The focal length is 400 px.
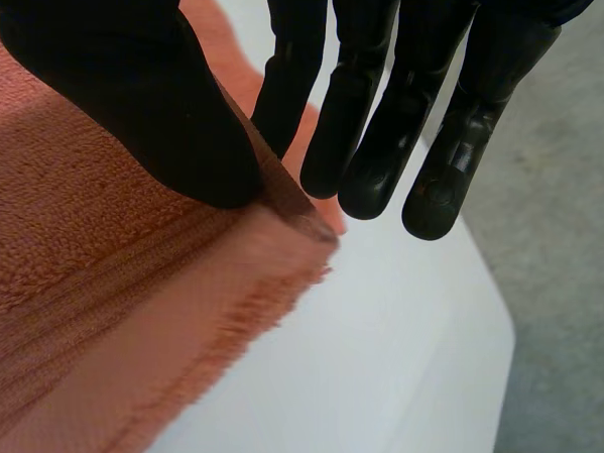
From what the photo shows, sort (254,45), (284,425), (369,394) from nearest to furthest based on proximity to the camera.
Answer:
(284,425) → (369,394) → (254,45)

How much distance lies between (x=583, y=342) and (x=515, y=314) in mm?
93

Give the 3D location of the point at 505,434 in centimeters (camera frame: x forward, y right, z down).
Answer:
(67.3, 35.1, 35.8)

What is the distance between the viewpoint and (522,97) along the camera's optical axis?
52.3 centimetres

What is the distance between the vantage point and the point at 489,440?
40.9cm

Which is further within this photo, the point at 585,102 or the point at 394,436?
the point at 585,102

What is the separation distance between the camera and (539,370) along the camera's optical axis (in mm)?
611

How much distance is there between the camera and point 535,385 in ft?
2.038

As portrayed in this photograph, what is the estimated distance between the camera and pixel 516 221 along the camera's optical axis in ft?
1.868

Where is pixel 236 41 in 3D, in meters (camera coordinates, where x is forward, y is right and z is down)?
(0.327, -0.054, -0.152)

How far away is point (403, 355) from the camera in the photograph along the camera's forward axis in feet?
1.108

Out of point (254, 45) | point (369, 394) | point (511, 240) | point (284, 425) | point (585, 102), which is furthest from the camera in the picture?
point (511, 240)

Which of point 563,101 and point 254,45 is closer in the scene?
point 254,45

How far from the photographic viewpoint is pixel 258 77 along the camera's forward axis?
329mm

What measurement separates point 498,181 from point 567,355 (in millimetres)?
282

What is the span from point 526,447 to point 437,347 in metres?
0.447

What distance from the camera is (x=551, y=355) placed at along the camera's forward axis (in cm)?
59.6

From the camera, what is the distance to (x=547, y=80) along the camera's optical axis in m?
0.503

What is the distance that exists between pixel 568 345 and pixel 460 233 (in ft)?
0.759

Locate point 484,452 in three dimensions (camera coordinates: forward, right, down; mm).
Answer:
(392, 183, 227)

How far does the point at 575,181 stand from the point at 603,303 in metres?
0.176

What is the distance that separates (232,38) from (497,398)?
477 millimetres
